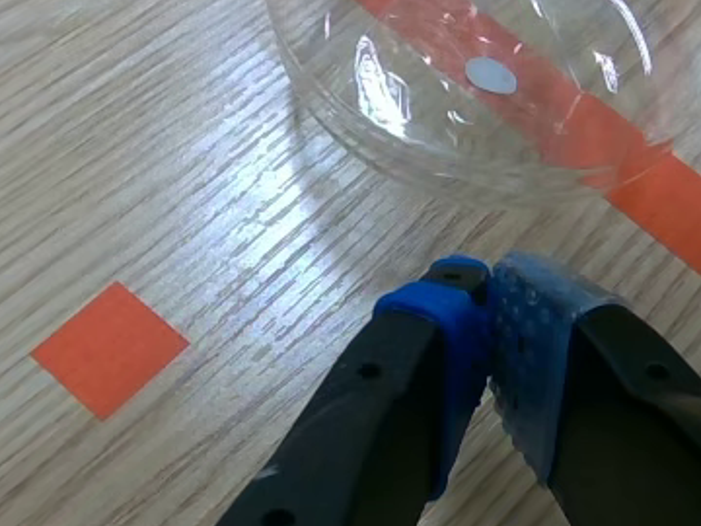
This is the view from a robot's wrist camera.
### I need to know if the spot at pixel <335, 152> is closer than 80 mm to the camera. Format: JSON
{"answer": false}

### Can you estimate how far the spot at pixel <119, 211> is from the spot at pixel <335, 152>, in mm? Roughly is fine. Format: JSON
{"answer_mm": 45}

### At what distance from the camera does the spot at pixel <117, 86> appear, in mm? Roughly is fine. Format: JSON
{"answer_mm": 171}

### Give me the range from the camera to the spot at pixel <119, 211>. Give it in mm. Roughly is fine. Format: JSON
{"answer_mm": 157}

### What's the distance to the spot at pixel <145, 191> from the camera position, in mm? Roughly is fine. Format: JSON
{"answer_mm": 159}

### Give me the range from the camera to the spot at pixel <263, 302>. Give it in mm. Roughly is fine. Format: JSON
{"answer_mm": 147}

